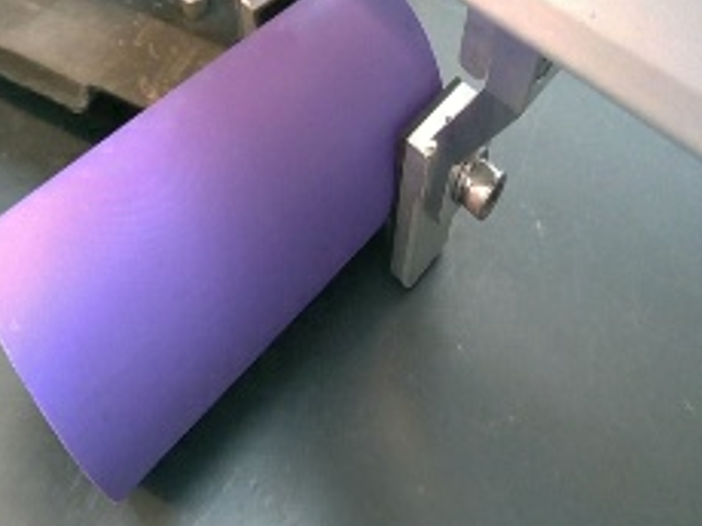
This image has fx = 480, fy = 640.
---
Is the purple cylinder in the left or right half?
Left

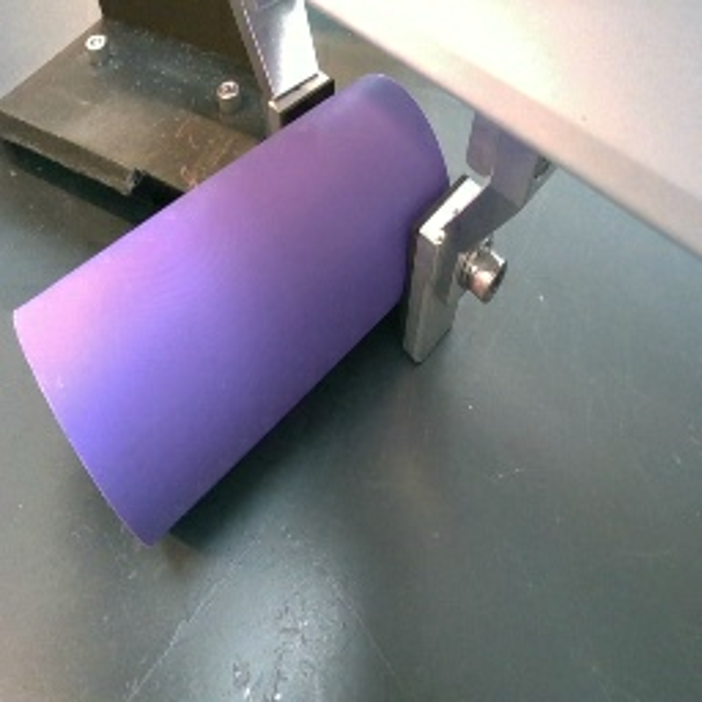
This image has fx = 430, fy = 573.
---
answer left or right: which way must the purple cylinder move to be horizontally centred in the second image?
Right

